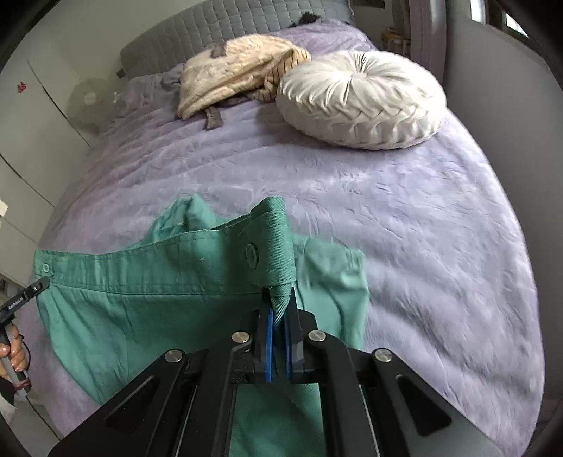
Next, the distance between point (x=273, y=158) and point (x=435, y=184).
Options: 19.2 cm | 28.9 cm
28.9 cm
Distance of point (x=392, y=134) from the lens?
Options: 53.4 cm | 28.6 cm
28.6 cm
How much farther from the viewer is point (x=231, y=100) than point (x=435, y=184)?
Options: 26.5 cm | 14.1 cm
26.5 cm
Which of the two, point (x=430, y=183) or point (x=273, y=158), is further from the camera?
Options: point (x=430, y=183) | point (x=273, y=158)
point (x=273, y=158)
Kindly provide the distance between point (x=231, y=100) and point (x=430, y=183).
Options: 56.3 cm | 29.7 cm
56.3 cm
